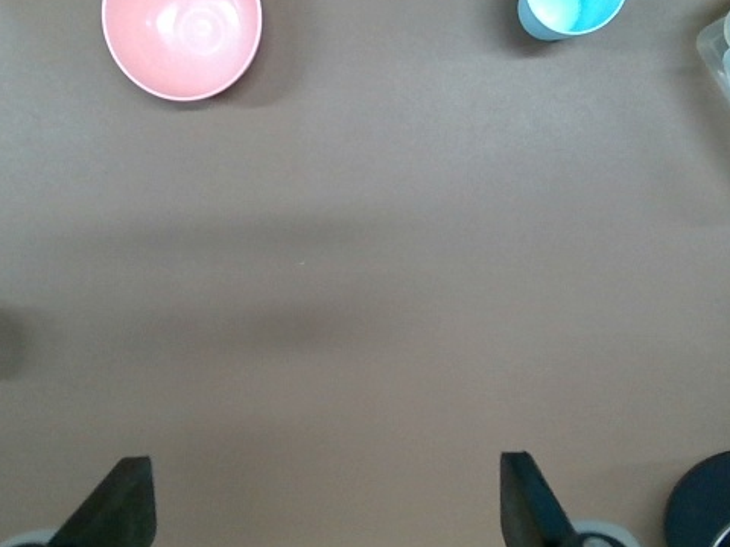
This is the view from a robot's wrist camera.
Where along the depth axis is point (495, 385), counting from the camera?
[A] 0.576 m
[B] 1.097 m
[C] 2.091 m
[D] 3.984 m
A
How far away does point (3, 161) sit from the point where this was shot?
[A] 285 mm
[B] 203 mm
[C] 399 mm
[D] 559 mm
D
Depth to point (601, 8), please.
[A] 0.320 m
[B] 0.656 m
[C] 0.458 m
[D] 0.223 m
C
